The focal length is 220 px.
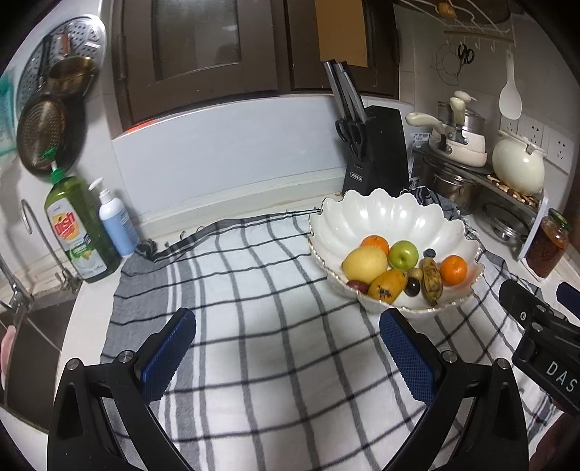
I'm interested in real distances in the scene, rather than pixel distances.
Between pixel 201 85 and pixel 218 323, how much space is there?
18.04 inches

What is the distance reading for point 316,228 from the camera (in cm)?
34.8

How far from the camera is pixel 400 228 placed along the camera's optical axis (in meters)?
0.40

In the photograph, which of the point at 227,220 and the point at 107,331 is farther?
the point at 227,220

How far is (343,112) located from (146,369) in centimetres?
50.5

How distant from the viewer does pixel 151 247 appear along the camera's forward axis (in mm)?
403

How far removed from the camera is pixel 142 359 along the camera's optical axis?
0.06m

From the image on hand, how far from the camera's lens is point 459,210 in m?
0.44

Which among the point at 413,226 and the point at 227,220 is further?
the point at 227,220

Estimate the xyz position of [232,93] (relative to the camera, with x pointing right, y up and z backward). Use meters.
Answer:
(-0.116, 0.321, -0.381)

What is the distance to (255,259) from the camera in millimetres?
385

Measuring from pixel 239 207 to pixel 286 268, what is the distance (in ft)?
0.70

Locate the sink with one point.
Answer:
(32, 326)

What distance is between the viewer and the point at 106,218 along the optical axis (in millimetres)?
335

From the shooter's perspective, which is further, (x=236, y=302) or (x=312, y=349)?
(x=236, y=302)

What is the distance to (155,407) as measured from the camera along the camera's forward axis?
0.18m

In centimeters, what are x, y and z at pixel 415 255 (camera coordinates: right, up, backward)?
(19.3, -1.4, -29.7)

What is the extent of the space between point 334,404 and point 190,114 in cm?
52.1
